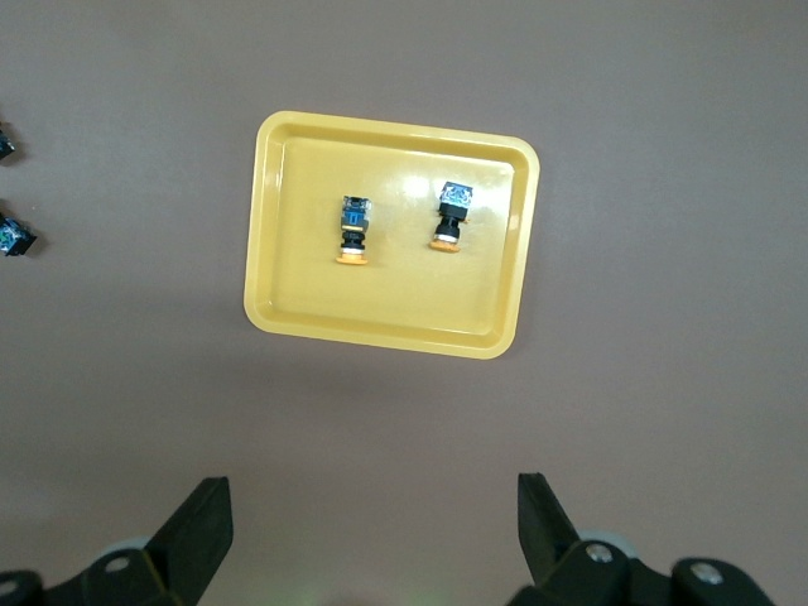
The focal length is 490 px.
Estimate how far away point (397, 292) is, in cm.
61.5
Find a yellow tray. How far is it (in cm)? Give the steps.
Location: (419, 297)
Endpoints: (251, 217), (527, 251)
Apparent span = sqrt((527 - 251)^2 + (251 - 217)^2) = 278 px
Real span ≈ 33.1 cm
Depth = focal length * real span / apparent span = 490 * 33.1 / 278 = 58.3 cm
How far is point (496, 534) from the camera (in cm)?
65.0
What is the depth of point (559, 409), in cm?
62.4
